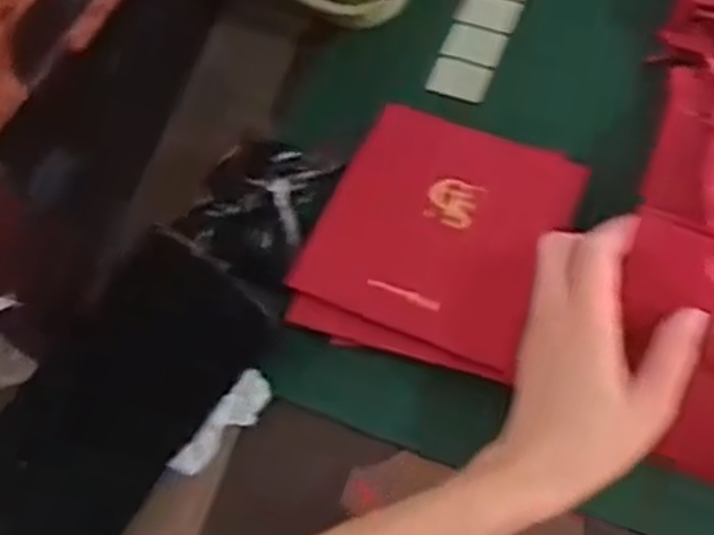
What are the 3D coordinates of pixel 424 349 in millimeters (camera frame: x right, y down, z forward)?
(41, 49, 547)

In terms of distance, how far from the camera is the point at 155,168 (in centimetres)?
64.6

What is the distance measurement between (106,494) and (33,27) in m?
0.385

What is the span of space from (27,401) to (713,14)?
1.642 feet

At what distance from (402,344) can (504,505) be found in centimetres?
15.4

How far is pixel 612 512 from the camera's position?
0.572 metres

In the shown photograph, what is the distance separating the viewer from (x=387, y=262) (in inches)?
21.71

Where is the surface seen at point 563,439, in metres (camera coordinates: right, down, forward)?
(0.095, 0.079, 0.417)

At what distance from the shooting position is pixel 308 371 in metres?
0.550

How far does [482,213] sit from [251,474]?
0.671 feet

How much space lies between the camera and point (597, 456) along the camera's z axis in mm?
416

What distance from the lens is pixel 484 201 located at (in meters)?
0.554

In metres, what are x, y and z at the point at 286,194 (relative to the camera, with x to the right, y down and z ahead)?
(-0.044, -0.046, 0.587)

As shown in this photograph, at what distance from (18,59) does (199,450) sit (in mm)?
234

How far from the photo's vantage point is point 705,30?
0.575 meters

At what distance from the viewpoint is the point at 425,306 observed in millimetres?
547

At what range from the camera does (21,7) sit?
449mm
